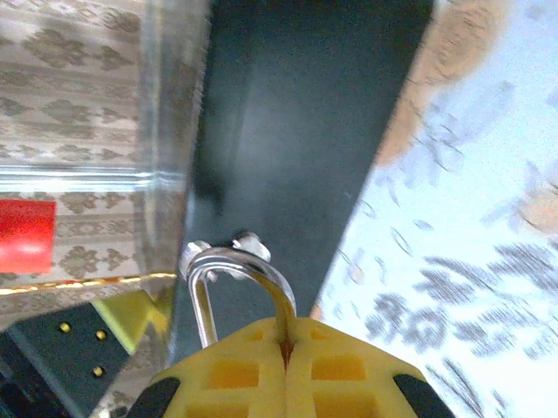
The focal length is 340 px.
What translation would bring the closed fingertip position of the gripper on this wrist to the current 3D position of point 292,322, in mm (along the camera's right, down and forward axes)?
(2, -7, -8)

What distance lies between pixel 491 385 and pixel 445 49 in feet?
0.39

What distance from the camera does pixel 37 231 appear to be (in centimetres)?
35.5

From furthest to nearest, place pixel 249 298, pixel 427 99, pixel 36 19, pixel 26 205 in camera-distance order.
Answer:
pixel 36 19, pixel 26 205, pixel 249 298, pixel 427 99

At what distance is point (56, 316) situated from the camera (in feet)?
0.55

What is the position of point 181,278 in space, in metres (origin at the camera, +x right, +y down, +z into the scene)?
(-0.042, 0.029, 0.143)

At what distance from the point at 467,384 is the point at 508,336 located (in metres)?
0.03

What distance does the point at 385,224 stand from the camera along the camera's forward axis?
0.15 m

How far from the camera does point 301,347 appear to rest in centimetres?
7.4

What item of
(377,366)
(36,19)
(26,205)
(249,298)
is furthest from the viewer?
(36,19)

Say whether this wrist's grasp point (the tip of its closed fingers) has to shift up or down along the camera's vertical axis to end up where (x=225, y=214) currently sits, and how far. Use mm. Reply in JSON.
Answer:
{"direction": "up", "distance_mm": 33}

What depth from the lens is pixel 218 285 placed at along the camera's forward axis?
15.4 centimetres

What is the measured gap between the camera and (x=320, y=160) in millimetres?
141

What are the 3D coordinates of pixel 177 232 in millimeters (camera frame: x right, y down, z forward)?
(-43, 10, 140)

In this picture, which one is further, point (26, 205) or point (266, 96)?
point (26, 205)

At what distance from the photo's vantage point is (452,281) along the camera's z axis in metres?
0.12

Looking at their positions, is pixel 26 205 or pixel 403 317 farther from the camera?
pixel 26 205

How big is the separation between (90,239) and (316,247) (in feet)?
2.29

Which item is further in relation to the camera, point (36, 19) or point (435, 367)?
point (36, 19)

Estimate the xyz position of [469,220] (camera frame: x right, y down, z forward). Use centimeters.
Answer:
(6.6, 0.4, 11.8)

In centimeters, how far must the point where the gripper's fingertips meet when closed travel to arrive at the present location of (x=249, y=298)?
7.5

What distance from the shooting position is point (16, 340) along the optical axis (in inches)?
6.22

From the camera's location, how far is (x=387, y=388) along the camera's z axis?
59mm

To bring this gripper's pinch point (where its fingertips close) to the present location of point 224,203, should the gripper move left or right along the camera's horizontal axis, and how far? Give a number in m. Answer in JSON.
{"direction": "left", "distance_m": 0.023}

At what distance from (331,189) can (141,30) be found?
405 mm

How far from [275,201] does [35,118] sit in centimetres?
59.9

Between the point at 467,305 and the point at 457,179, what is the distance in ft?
0.15
